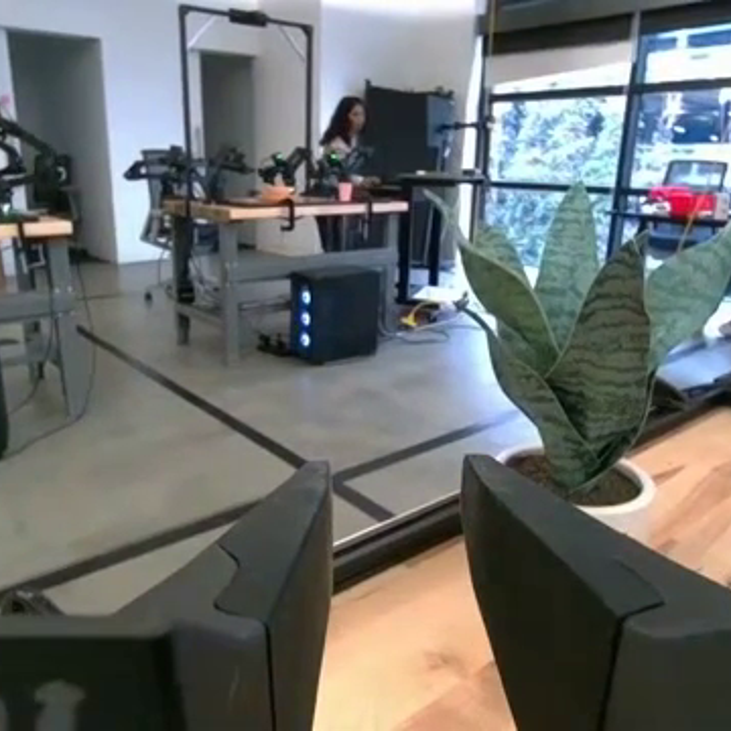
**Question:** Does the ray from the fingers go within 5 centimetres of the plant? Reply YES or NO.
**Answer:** NO.

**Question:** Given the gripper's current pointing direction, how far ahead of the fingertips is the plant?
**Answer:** The forward offset of the plant from the gripper's fingertips along the tool axis is 21.8 centimetres.

